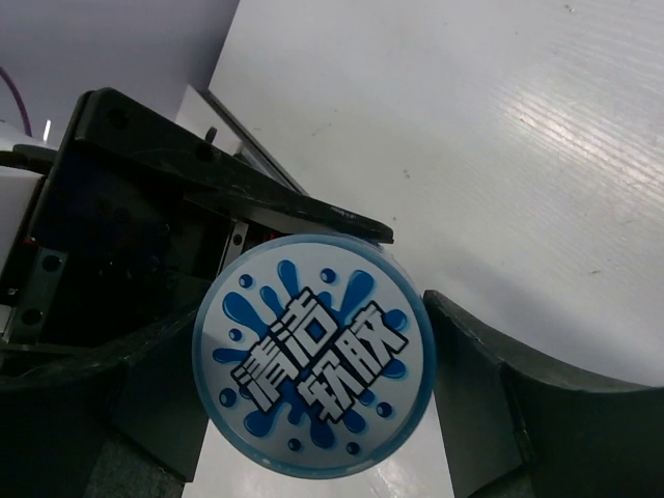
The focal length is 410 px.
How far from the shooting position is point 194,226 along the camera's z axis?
193 mm

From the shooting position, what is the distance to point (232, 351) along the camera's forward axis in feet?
0.341

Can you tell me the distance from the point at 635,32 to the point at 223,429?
0.305 m

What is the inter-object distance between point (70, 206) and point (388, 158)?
0.271m

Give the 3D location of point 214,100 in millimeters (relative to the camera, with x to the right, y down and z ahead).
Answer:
(-186, -214, 596)

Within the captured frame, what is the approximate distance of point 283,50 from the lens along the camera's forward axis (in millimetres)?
481

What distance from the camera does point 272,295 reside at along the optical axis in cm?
10.3

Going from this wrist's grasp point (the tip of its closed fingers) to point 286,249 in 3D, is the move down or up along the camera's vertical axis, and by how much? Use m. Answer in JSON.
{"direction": "up", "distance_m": 0.018}

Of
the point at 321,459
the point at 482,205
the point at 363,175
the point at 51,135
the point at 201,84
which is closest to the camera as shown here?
the point at 321,459

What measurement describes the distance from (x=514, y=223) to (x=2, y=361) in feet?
0.936

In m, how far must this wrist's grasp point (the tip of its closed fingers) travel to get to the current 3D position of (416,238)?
0.209

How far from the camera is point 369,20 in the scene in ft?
1.276

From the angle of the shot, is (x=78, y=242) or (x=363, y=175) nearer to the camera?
(x=78, y=242)

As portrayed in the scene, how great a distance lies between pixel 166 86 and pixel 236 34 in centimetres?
14.4

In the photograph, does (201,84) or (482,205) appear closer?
(482,205)

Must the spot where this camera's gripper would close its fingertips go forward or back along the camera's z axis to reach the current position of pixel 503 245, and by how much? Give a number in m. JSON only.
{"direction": "forward", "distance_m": 0.144}

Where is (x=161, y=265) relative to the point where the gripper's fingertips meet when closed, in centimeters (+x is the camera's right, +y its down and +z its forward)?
(-7.2, -1.1, 2.7)

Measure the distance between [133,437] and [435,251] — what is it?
0.279 metres

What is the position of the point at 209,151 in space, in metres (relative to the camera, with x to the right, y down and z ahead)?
(-0.052, -0.037, 0.161)

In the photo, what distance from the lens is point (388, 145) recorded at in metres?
0.368

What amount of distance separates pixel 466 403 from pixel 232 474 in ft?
1.693

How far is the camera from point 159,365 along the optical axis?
9.2 cm

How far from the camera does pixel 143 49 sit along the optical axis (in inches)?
22.39

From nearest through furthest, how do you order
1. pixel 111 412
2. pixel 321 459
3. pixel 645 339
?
pixel 111 412 → pixel 321 459 → pixel 645 339

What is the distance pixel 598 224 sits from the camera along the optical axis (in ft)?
0.827

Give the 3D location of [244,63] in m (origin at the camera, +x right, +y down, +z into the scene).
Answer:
(-0.130, -0.244, 0.542)

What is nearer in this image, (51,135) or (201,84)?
(51,135)
